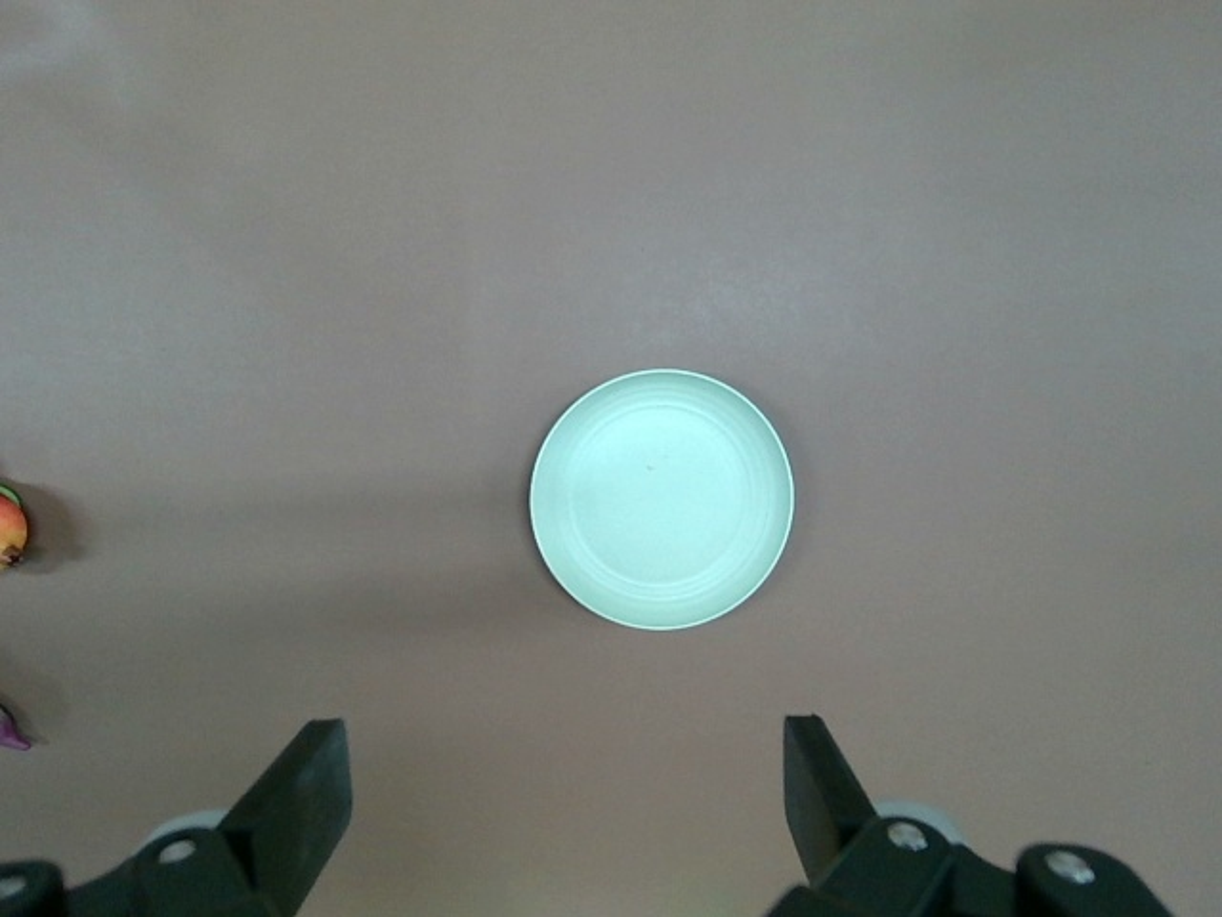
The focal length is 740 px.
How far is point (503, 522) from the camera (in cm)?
65.1
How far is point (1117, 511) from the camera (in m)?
0.66
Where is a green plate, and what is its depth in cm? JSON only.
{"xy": [661, 499], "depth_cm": 64.4}
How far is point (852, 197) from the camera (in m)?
0.62
